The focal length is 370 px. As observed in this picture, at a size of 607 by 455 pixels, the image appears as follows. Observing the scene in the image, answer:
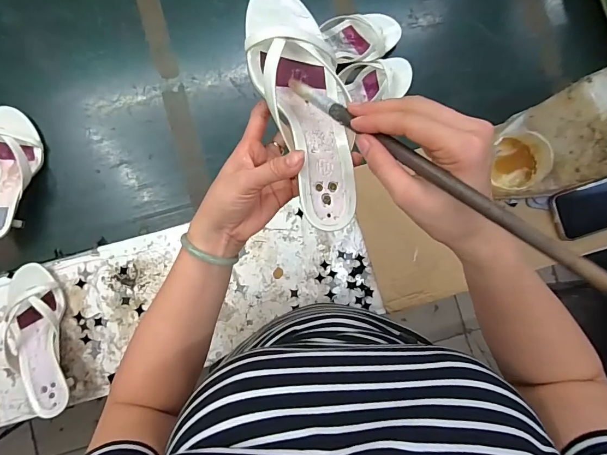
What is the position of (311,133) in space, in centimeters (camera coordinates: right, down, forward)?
(0.8, -8.7, 34.2)

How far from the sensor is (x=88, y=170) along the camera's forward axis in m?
0.628

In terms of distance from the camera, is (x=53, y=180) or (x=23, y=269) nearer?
(x=23, y=269)

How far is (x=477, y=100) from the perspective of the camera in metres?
0.633

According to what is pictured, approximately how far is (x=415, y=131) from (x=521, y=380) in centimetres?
27.7

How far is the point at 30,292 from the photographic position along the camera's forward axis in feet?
1.793

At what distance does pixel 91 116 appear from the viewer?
0.628 meters

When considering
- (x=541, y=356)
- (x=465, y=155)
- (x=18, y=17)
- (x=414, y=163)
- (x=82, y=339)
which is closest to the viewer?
(x=465, y=155)

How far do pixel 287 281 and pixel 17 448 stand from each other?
138.6cm

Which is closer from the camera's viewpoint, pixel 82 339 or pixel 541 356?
pixel 541 356

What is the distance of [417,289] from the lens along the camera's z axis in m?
0.613

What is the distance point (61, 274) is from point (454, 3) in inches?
32.02

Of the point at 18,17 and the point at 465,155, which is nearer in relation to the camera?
the point at 465,155

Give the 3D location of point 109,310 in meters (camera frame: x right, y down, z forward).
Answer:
(-0.308, 0.132, 0.580)

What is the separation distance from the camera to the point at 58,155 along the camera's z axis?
627 millimetres

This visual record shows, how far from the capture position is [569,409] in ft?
1.106

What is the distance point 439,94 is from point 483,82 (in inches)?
3.05

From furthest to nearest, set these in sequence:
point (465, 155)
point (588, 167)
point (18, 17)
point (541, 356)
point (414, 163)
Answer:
point (18, 17), point (588, 167), point (541, 356), point (414, 163), point (465, 155)

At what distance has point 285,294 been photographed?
0.603 metres

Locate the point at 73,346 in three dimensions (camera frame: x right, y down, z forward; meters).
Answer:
(-0.360, 0.187, 0.573)

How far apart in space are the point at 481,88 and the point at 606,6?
268mm

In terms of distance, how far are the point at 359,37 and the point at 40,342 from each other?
2.348 feet

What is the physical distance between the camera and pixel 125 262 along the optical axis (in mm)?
585
